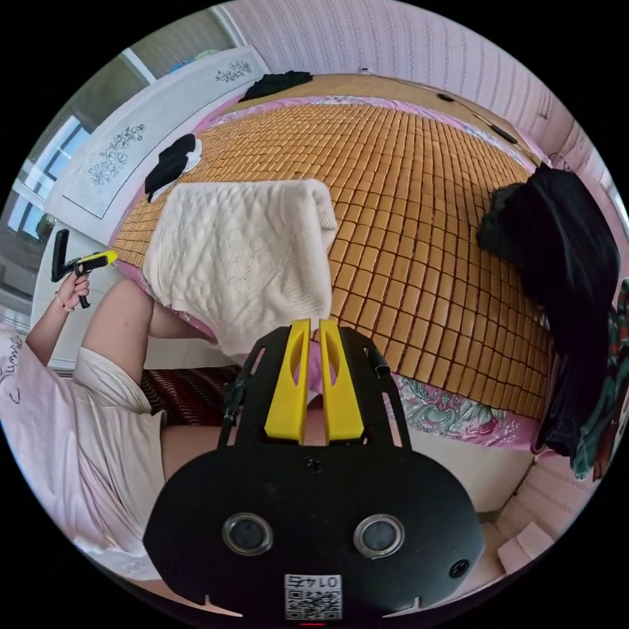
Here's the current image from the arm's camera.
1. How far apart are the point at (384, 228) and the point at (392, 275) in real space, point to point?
approximately 8.1 cm
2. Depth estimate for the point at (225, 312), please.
approximately 26.4 cm
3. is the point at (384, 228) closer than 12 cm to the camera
nope
